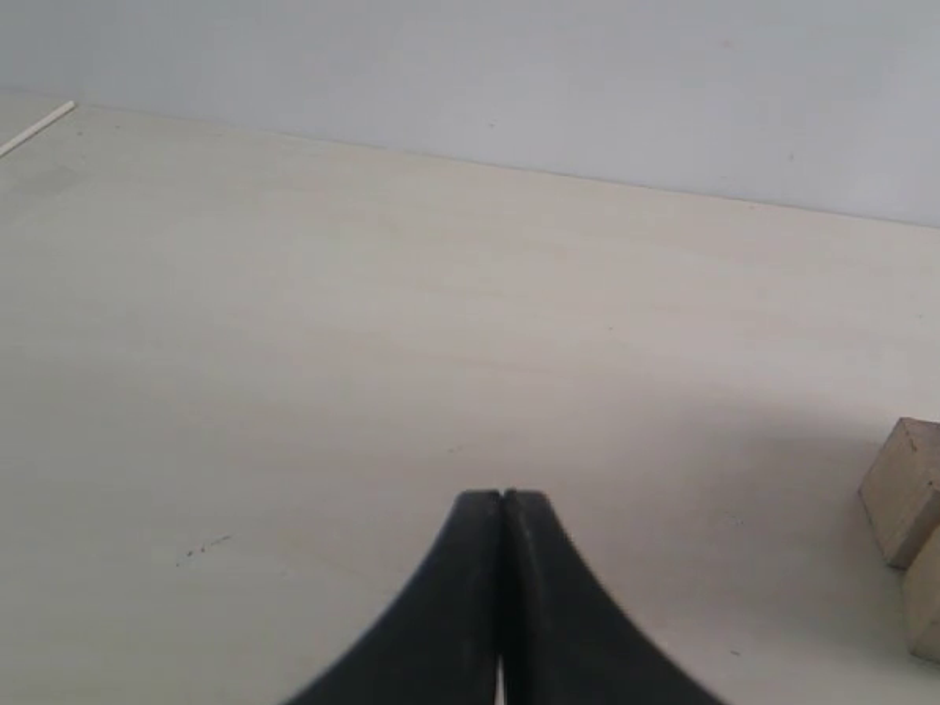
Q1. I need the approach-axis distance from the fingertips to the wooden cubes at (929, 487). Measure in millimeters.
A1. 189mm

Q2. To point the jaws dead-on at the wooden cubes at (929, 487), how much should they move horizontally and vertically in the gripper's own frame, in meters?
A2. 0.18m right; 0.10m down

